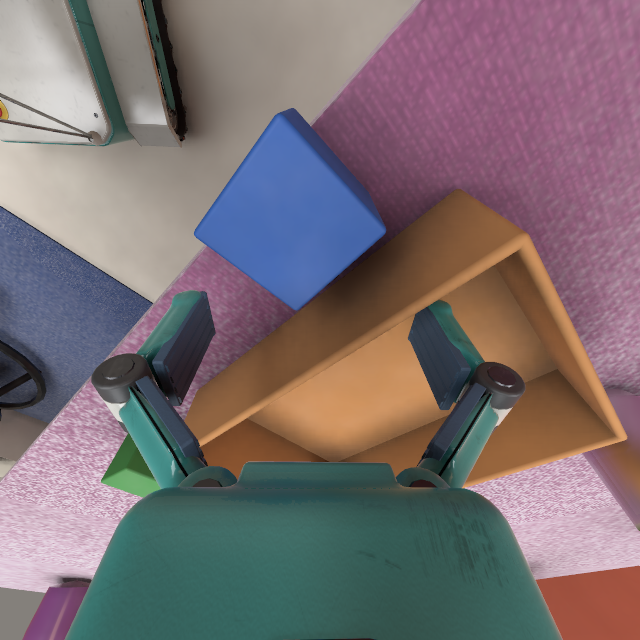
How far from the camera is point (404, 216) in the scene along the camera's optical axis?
0.146m

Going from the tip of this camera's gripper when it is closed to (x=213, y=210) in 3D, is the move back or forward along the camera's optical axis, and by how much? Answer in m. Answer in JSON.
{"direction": "back", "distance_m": 0.041}

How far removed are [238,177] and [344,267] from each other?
0.047 meters

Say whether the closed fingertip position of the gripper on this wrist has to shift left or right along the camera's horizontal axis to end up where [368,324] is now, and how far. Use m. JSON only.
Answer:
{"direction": "right", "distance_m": 0.023}

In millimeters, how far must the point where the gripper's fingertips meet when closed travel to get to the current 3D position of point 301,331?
27

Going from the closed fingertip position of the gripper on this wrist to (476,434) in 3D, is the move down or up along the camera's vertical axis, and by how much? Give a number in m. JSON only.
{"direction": "down", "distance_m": 0.036}

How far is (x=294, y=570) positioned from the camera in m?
0.042

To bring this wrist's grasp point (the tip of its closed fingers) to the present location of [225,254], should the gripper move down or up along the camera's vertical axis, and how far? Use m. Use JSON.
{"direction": "up", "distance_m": 0.022}

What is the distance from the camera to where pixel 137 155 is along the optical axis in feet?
2.779

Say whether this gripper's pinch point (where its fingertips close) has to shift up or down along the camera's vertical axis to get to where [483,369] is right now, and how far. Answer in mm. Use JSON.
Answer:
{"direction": "down", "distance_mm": 19}

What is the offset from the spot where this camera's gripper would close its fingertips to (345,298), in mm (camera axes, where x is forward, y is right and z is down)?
(11, 16, -9)

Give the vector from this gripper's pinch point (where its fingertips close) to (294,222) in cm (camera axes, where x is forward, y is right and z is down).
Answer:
(-3.9, -0.6, -3.1)

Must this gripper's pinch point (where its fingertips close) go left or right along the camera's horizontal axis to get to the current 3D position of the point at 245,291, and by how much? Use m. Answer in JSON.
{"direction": "left", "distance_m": 0.043}

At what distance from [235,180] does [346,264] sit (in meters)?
0.047

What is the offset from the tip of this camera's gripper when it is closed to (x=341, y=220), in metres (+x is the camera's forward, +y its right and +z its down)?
(-0.039, 0.010, -0.032)

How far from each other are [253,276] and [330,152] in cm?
6.0

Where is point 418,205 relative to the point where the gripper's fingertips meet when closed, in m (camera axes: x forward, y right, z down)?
(0.006, 0.052, -0.055)

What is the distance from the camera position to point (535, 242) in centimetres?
15.4

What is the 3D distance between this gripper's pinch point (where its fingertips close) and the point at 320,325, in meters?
0.014

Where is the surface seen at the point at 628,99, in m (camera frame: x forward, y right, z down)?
(0.116, 0.126, -0.090)
